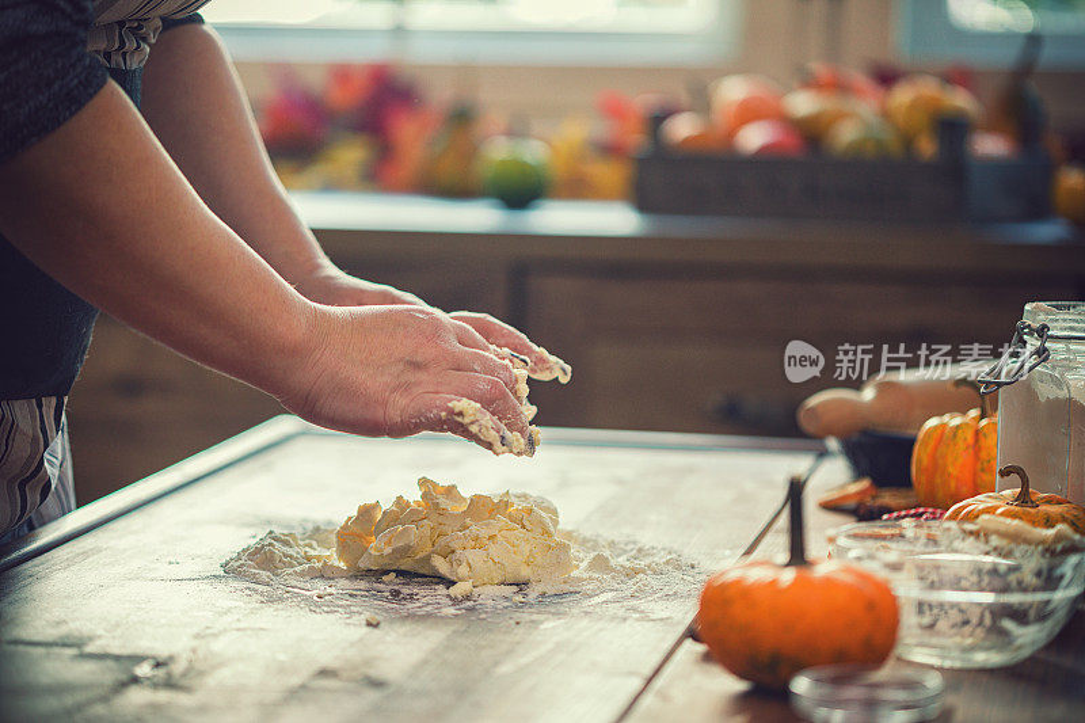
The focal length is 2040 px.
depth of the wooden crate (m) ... 2.3
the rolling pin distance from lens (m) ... 1.4
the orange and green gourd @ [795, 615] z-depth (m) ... 1.0
